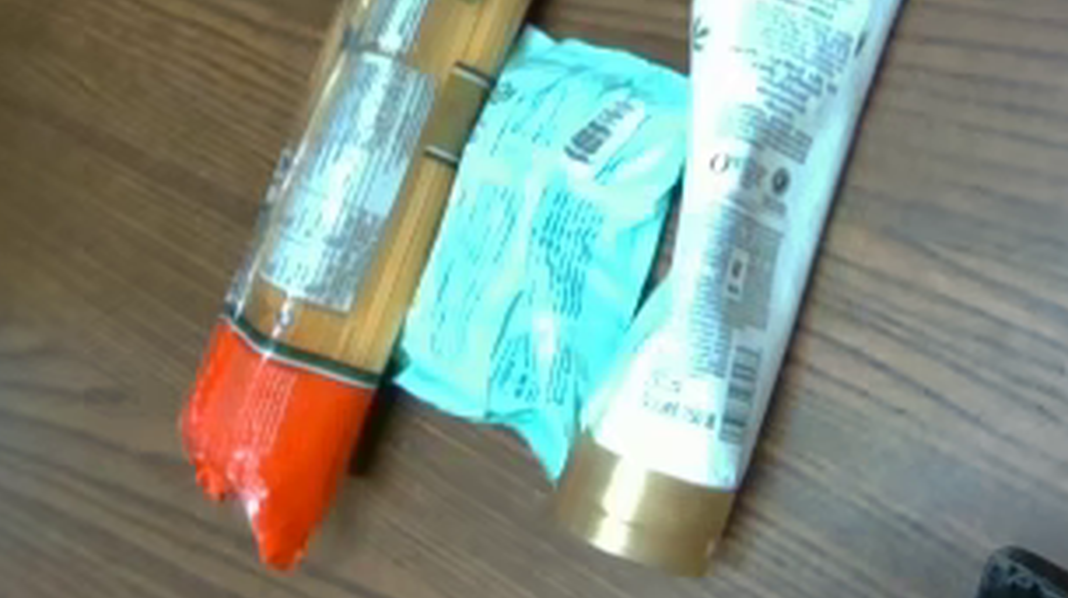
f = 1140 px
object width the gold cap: 24 millimeters
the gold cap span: 43 millimeters
